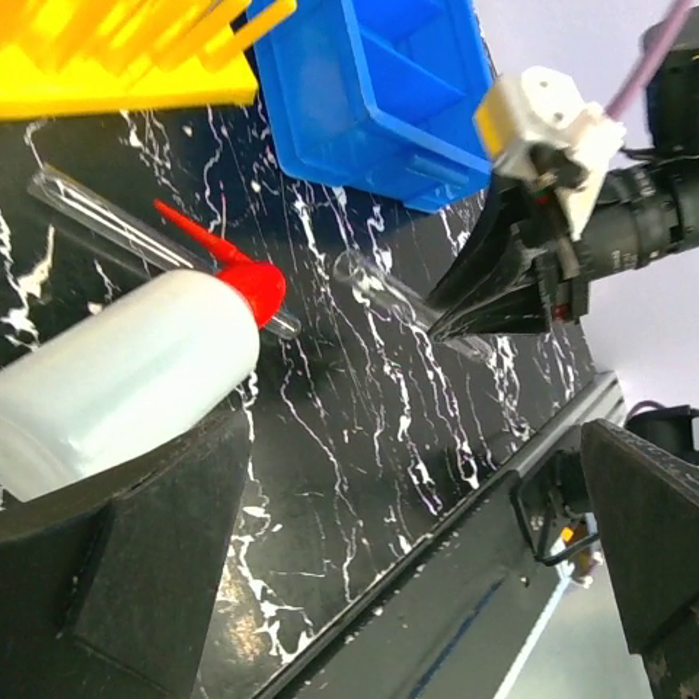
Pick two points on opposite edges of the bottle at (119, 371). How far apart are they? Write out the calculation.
Real size ≈ 14.6 cm
Opposite edges: (5, 486), (240, 251)
Size in pixels = sqrt((240 - 5)^2 + (486 - 251)^2) = 332 px
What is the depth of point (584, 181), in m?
0.258
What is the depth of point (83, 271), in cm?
25.3
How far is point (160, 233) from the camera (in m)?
0.290
